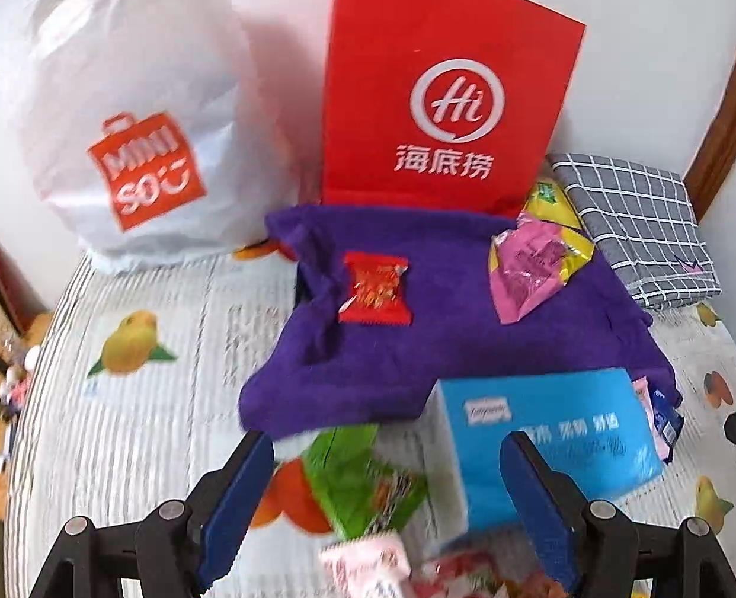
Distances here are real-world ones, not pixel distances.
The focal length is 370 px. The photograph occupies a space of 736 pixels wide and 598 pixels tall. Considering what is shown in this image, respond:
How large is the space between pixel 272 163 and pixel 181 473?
25.9 centimetres

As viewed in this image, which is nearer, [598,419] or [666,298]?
[598,419]

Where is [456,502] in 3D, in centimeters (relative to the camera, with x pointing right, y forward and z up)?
(4.4, 16.0, -10.3)

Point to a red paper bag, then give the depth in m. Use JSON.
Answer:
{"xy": [441, 95], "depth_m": 0.280}

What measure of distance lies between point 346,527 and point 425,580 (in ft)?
0.185

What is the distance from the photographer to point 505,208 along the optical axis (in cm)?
37.8

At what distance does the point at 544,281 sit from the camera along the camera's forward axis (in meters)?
0.301

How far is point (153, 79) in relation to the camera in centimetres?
18.7

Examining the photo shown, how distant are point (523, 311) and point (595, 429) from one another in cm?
14.1

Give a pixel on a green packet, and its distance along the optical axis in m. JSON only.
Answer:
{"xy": [358, 475], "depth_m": 0.167}

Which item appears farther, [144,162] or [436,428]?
[144,162]

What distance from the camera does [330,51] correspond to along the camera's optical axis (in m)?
0.243

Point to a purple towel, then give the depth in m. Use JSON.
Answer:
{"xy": [453, 332], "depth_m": 0.296}

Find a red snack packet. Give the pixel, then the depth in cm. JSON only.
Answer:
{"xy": [374, 288], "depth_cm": 29.6}

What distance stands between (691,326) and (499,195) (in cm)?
33.7

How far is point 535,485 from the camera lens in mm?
75

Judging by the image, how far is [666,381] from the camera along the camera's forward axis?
0.247 m

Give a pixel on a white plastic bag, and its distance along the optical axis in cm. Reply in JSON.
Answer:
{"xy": [127, 107], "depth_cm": 19.8}

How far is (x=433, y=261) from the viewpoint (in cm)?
35.8

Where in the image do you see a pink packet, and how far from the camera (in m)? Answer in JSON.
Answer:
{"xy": [530, 267], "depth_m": 0.306}

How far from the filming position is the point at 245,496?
8.3 centimetres

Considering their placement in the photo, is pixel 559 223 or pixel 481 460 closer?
pixel 481 460

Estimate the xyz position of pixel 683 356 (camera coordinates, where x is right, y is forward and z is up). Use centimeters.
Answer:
(38.1, 31.4, -5.6)
